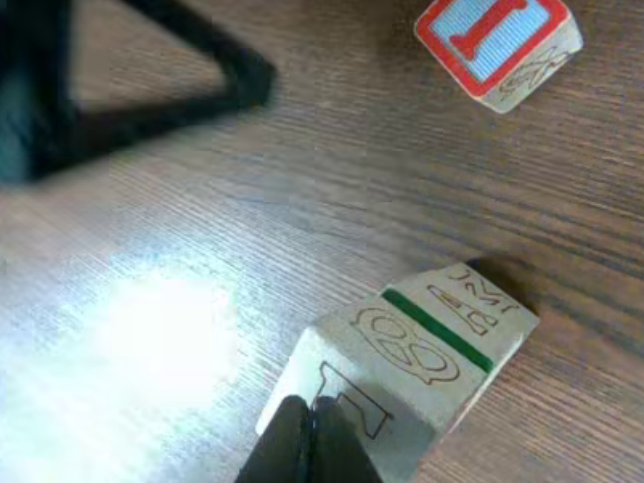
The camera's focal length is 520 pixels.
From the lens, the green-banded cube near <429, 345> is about 0.113m away.
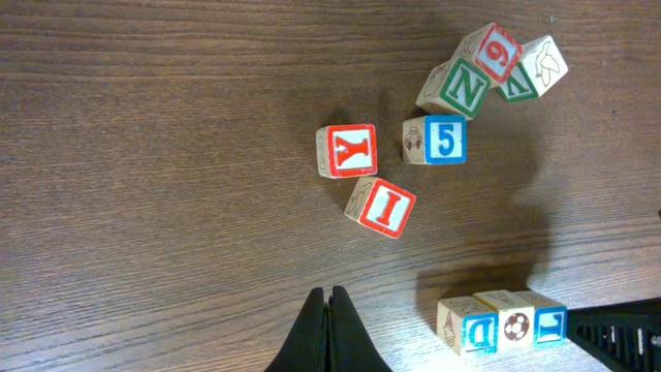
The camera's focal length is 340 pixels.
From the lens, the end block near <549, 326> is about 0.243m away.
